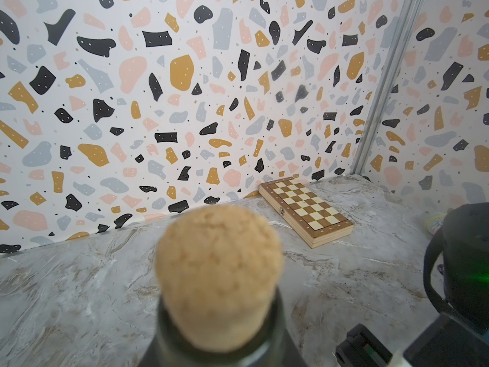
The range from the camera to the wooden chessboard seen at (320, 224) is 50.4 cm.
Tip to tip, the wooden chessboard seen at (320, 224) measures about 23.3 cm.
